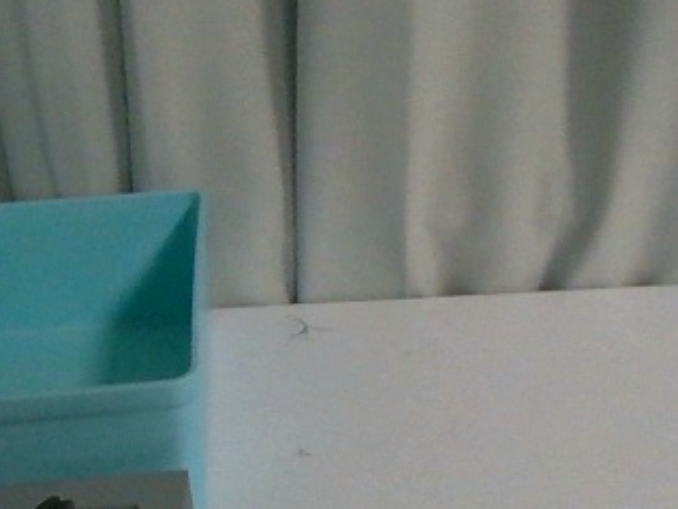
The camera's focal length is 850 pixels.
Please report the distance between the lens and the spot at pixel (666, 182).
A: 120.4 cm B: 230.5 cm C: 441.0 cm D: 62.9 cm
D
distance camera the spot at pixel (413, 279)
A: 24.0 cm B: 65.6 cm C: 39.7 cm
B
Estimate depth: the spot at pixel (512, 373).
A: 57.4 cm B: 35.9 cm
A
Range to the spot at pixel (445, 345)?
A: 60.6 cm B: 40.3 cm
A
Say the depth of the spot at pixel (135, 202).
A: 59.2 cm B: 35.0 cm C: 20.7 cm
A
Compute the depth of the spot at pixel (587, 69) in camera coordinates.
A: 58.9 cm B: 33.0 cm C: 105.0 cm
A
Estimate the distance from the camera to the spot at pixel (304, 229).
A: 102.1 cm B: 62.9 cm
B
